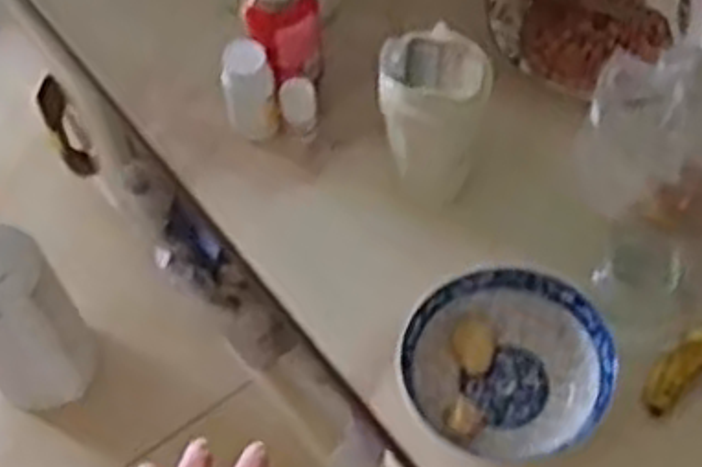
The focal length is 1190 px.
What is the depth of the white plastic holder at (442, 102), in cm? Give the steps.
Edges: (439, 21), (439, 206)
True size ≈ 15.3 cm
Size in pixels = 206 - 21 = 185 px
Distance from the camera = focal length · true size / size in pixels = 1190 · 15.3 / 185 = 98.4 cm
